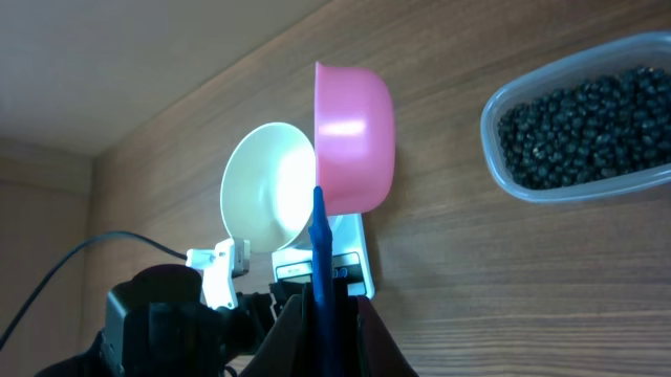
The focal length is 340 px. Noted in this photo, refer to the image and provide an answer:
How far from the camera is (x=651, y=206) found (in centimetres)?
29.9

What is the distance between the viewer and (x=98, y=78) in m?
0.671

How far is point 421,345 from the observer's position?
15.32 inches

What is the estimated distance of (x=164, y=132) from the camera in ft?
2.590

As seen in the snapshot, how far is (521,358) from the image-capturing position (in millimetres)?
334

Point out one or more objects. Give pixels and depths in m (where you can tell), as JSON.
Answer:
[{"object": "pink scoop", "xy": [354, 132]}, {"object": "tub", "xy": [493, 141], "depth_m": 0.319}, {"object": "beads", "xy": [587, 132], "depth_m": 0.287}]

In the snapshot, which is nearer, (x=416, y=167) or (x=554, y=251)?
(x=554, y=251)

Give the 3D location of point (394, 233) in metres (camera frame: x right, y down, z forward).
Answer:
(0.079, 0.057, 0.430)

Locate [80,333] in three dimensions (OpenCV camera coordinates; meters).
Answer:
(-0.644, 0.373, 0.861)

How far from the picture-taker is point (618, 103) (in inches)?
11.09

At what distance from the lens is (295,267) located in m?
0.480

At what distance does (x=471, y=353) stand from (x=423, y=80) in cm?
33.0

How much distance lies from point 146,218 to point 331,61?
0.553 metres

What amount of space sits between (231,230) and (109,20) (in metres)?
0.411

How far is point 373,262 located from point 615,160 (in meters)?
0.270

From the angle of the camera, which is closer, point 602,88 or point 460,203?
point 602,88

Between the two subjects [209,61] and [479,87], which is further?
[209,61]

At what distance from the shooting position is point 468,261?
37.7 centimetres
